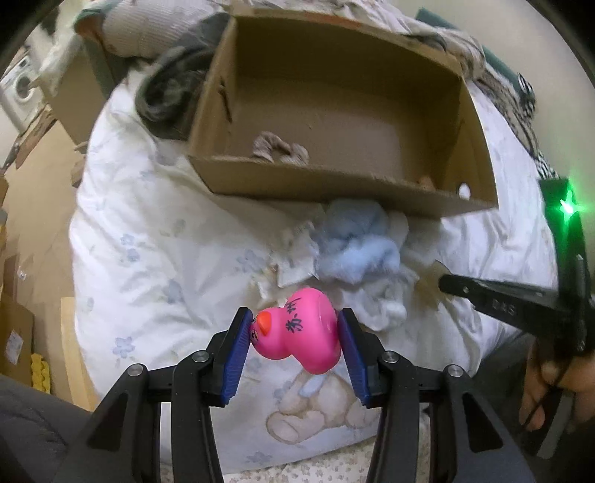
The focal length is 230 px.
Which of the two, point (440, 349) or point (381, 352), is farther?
point (440, 349)

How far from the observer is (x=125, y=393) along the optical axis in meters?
0.055

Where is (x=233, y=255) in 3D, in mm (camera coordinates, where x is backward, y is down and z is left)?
(-200, 2, 55)

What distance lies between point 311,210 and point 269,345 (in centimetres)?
15.2

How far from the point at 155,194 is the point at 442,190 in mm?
348

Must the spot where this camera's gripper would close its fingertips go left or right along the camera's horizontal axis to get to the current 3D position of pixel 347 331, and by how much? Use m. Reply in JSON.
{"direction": "right", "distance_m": 0.025}

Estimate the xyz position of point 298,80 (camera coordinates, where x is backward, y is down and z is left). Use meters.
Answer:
(-0.245, -0.232, -0.004)

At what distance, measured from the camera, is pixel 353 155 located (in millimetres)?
247

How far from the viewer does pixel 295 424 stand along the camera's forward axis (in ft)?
0.516

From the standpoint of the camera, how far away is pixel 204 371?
2.97 inches

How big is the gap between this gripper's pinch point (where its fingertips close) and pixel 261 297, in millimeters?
49

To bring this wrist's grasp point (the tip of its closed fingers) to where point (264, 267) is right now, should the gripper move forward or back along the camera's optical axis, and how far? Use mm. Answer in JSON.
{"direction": "forward", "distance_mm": 72}

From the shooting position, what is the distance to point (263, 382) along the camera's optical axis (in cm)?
16.7

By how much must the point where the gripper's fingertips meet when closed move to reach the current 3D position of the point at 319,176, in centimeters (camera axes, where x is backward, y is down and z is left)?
(-1.9, -8.7, -1.7)

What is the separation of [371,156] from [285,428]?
0.302m

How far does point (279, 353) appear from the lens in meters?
0.102

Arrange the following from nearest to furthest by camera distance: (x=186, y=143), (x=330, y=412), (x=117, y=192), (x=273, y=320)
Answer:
(x=273, y=320) < (x=330, y=412) < (x=117, y=192) < (x=186, y=143)

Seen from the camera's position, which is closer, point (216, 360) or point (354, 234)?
point (216, 360)

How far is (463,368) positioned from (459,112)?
31.9 cm

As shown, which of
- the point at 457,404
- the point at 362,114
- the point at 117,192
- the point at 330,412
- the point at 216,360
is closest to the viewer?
the point at 457,404

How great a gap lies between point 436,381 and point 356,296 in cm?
11.3

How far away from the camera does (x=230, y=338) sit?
0.096 meters

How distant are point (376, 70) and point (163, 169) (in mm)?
283

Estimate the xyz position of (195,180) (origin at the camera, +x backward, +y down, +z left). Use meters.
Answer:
(-0.211, -0.074, 0.102)

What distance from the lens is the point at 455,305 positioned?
0.703 feet

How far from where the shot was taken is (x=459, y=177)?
8.70 inches

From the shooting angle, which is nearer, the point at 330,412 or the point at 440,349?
the point at 330,412
